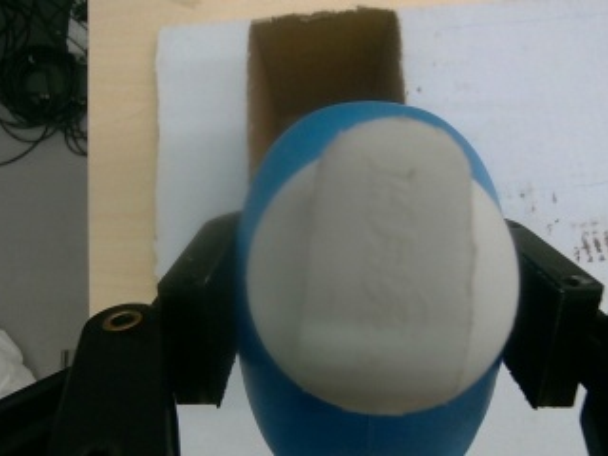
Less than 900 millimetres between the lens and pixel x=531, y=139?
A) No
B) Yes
B
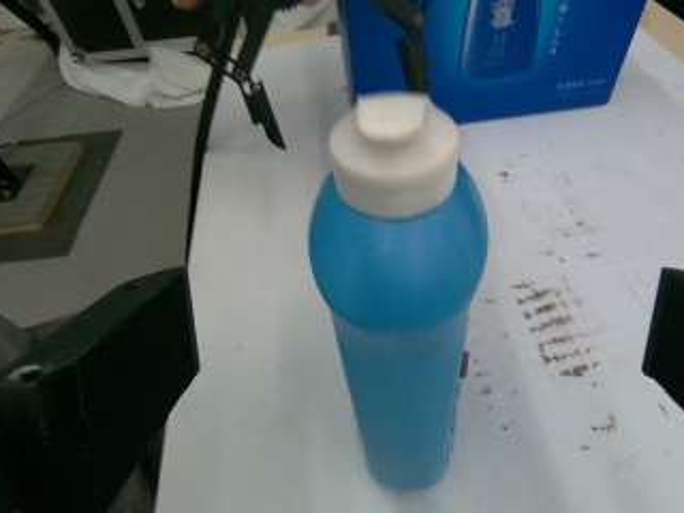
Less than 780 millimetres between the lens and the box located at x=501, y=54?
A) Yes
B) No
A
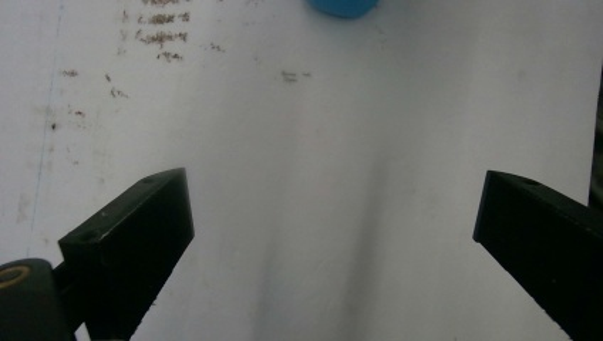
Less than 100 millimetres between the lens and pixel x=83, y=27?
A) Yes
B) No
B
